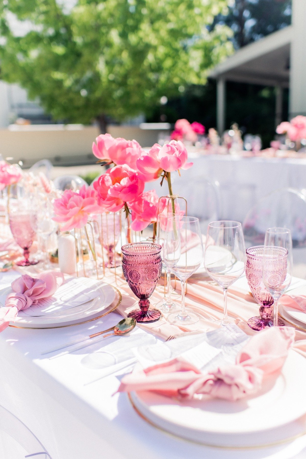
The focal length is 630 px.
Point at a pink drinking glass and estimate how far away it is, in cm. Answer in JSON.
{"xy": [258, 287], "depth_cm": 127.4}
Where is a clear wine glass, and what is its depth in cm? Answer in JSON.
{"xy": [183, 259], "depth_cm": 127.0}
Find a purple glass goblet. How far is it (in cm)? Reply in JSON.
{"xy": [142, 276], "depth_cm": 127.0}
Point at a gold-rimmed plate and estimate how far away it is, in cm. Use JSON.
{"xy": [75, 312], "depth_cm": 129.4}
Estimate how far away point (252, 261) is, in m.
1.262
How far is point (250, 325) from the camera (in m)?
1.256
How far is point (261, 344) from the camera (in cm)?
106.1
